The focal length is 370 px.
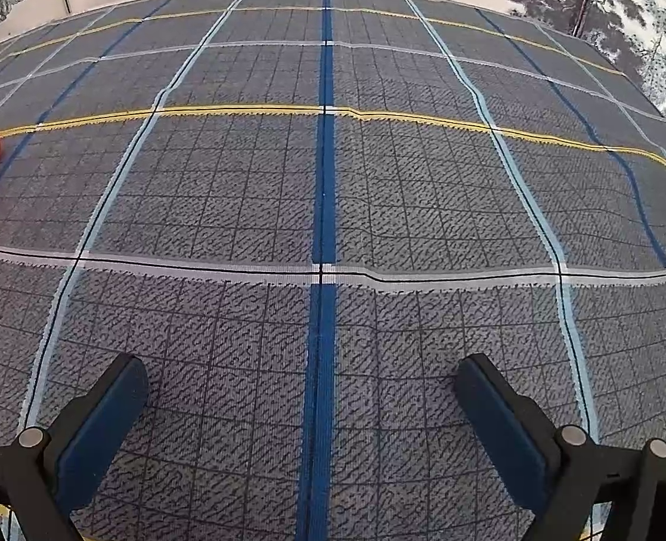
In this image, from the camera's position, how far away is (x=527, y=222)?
156mm

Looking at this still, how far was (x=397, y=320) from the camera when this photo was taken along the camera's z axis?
12.5 cm

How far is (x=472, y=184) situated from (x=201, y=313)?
5.36 inches

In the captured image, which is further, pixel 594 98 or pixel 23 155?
pixel 594 98

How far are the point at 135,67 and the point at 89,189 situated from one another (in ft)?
0.48

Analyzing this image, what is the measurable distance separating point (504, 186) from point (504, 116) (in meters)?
0.08

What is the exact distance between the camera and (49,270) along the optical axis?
0.410 ft

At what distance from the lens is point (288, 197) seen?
0.507 ft

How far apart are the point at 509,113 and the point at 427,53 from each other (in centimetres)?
9.3

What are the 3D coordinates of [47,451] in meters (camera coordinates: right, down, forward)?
(-0.058, 0.039, 0.053)

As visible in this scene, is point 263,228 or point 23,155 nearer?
point 263,228

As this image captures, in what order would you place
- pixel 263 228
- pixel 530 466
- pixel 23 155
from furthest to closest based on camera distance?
pixel 23 155 > pixel 263 228 > pixel 530 466

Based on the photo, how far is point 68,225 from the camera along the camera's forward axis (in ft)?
0.46

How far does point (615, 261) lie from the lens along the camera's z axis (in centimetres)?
14.7

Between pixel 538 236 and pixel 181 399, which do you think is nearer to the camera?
pixel 181 399

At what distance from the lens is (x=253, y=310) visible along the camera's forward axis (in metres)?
0.12

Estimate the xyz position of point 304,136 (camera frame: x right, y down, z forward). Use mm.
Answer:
(-14, -68, 179)

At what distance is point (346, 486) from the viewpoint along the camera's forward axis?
94mm

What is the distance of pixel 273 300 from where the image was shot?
0.13 m

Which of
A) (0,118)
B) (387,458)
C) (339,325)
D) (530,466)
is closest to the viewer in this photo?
(530,466)

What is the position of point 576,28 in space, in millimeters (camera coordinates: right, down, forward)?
(537, -498, 524)

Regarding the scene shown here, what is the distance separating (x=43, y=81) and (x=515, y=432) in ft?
1.34

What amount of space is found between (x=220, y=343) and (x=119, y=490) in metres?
0.06
